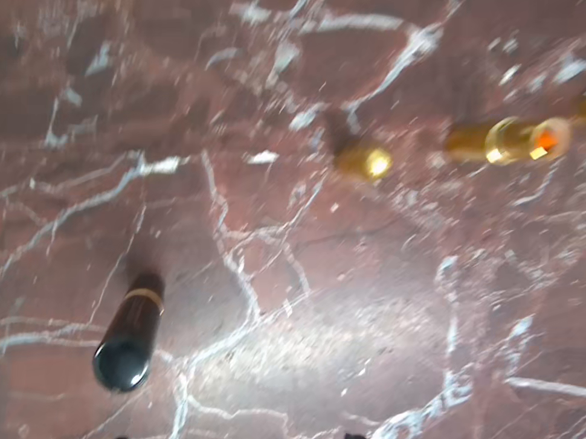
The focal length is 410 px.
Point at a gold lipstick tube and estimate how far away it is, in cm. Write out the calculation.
Pixel: (511, 140)
Edge pixels: (445, 147), (570, 134)
Size in the image = sqrt((570 - 445)**2 + (147 - 134)**2) = 126 px
True size ~ 5.8 cm
Distance = focal length * true size / size in the image = 410 * 5.8 / 126 = 18.9 cm
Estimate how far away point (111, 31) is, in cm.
20.0
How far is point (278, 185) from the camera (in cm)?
21.9
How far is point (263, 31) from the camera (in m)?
0.21
